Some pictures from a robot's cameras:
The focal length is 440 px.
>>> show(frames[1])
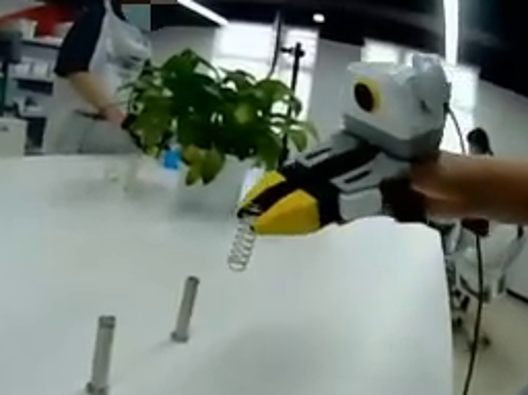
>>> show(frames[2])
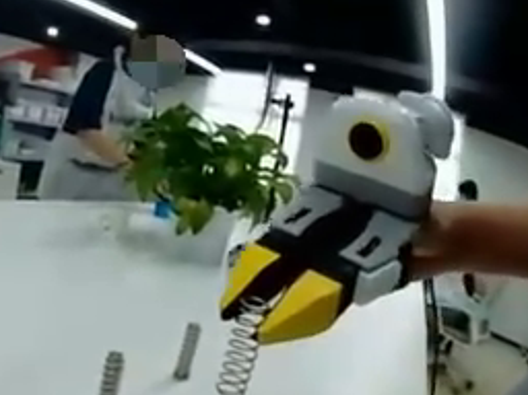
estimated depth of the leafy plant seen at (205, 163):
90.3 centimetres.
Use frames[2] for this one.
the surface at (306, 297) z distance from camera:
20.1 centimetres.
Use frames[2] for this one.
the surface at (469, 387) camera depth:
306.0 centimetres.
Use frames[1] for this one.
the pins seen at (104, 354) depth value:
25.3 centimetres.
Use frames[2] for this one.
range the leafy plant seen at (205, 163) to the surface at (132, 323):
47.2 centimetres.
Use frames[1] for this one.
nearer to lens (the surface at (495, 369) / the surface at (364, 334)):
The surface at (364, 334).
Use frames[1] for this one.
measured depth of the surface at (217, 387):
30.6 centimetres.
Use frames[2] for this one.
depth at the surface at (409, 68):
481.5 centimetres.
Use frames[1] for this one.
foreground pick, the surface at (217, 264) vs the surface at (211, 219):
The surface at (217, 264).
